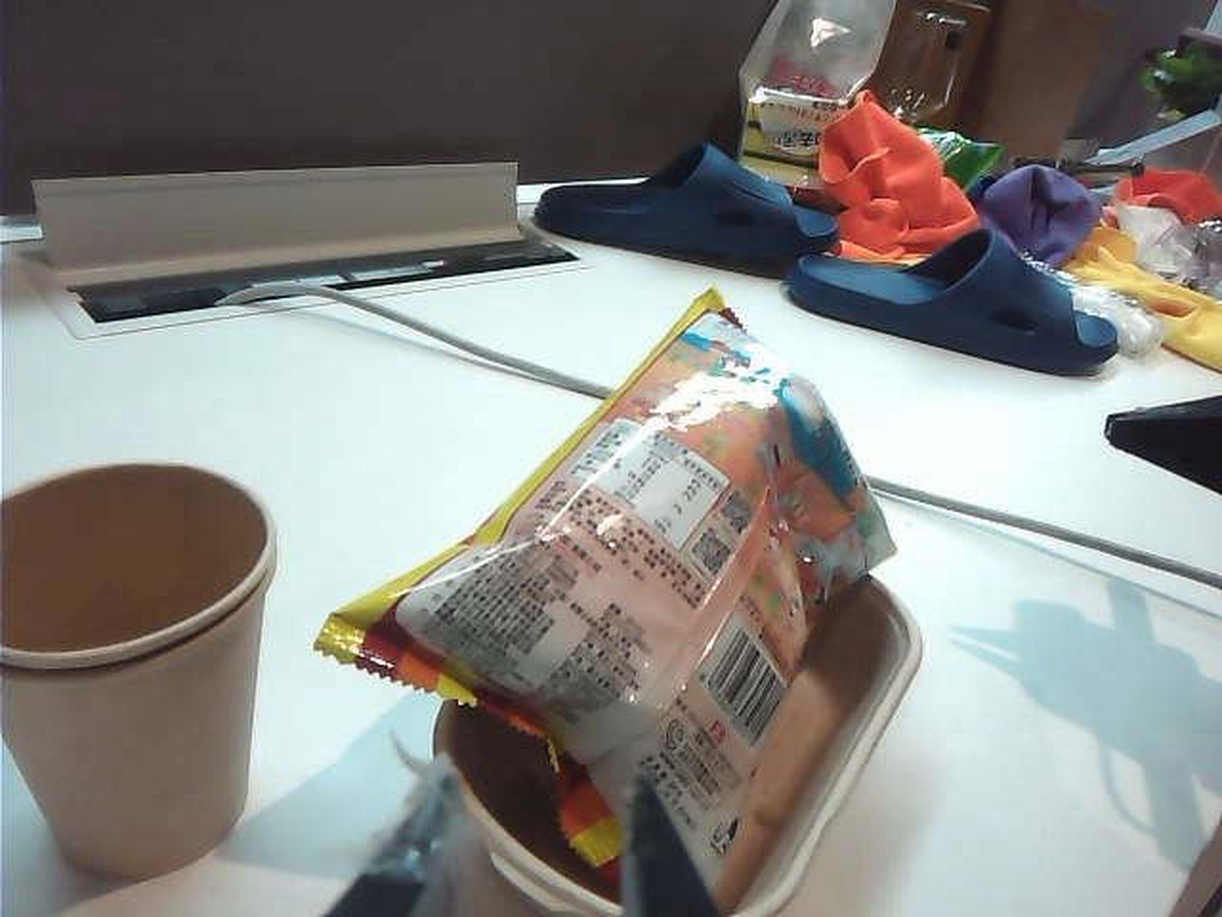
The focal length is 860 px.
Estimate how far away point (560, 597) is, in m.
0.23
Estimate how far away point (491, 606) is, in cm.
22.7
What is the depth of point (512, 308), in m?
0.64
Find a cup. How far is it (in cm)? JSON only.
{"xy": [138, 564], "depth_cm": 25.3}
